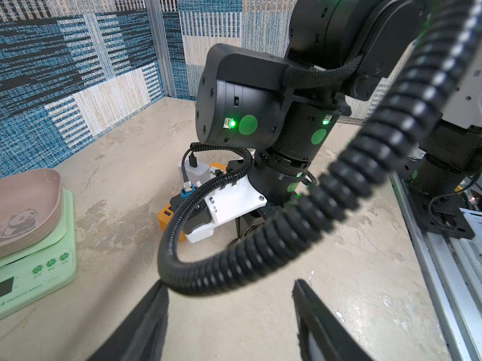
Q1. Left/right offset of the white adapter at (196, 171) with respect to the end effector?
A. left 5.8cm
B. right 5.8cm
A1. A. left 5.8cm

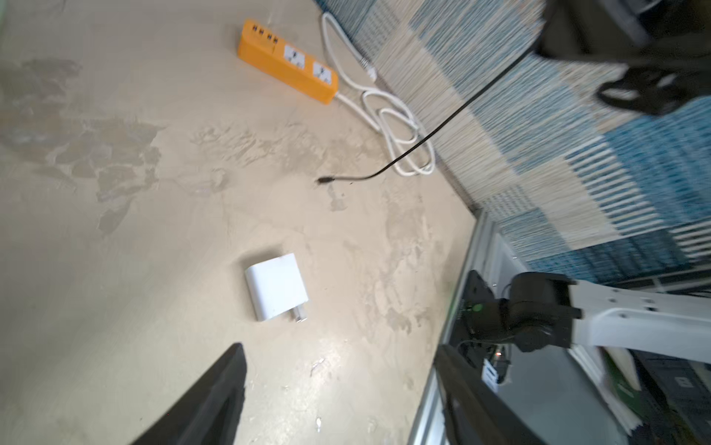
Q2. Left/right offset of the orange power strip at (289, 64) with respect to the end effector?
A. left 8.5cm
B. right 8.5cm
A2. A. left 8.5cm

